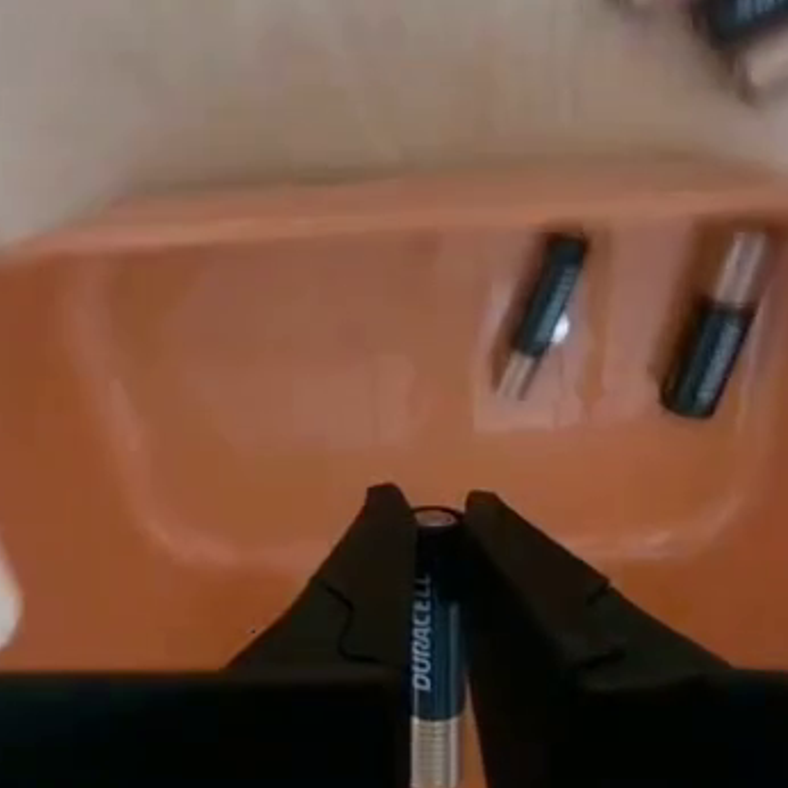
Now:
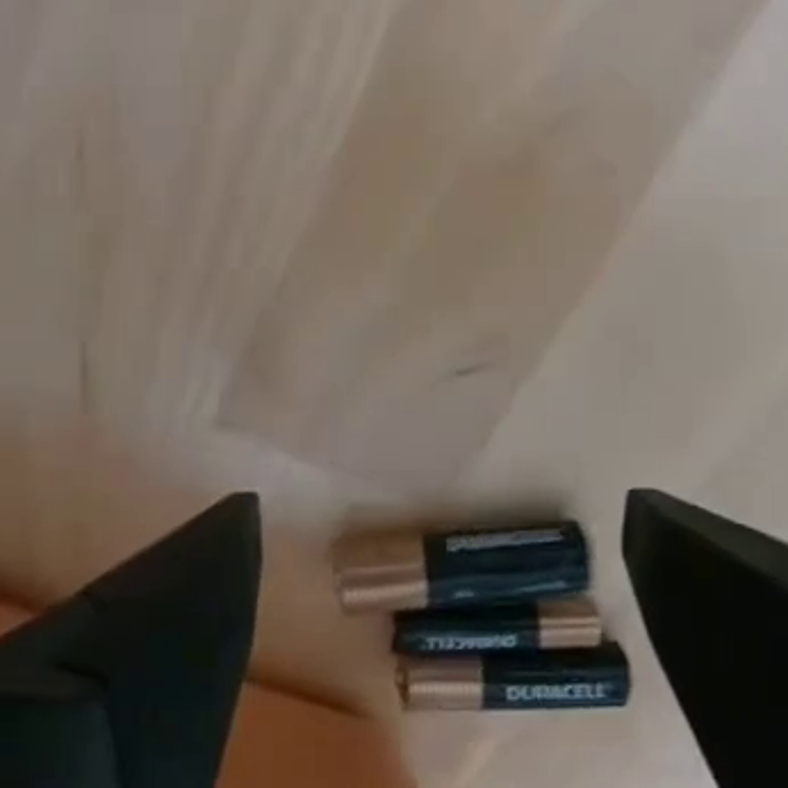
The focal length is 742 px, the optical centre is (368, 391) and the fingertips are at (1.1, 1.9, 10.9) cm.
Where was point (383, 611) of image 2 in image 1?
[677, 3]
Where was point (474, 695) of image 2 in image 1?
out of view
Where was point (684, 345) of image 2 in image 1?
out of view
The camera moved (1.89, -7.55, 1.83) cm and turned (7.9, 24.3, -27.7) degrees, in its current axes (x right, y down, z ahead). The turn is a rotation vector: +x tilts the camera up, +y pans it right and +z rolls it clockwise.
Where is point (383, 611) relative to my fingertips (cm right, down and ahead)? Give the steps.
Match in image 1: (677, 3)
Lens distortion: small
With the camera's turn undone = (677, 3) rotated by (-7.9, -24.3, 27.7) degrees = (448, 245)
Disparity in y = 245 - 611 = -366 px
Pixels from centre = 245 - 391 = -146 px
Depth = (focal length · move down - pixels from centre · move ahead) / disparity = (742 · (-7.55) - (-146) · 1.83) / (-366) = (-5602.1 - (-267.18)) / (-366) = -5334.92 / (-366) = 14.6 cm
Right of the camera = (x - centre x) · depth / focal length = (383 - 368) · 14.6 / 742 = 0.3 cm
Down from the camera = (y - centre y) · depth / focal length = (611 - 391) · 14.6 / 742 = 4.3 cm
Offset = (right, down, depth) - fingertips = (0.3, 4.3, 14.6) - (1.1, 1.9, 10.9) = (-0.8, 2.4, 3.7) cm
Would the fingertips close on that exact spot? no
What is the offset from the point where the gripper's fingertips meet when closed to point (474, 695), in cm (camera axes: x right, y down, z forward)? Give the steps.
Match in image 1: out of view, so can't triangulate
Estimated depth ≈ 15.0 cm
Right of the camera = (x - centre x) · depth / focal length = (474 - 368) · 15.0 / 742 = 2.1 cm
Down from the camera = (y - centre y) · depth / focal length = (695 - 391) · 15.0 / 742 = 6.1 cm
Offset = (right, down, depth) - fingertips = (2.1, 6.1, 15.0) - (1.1, 1.9, 10.9) = (1.0, 4.2, 4.1) cm
Would the fingertips close on that exact spot? no
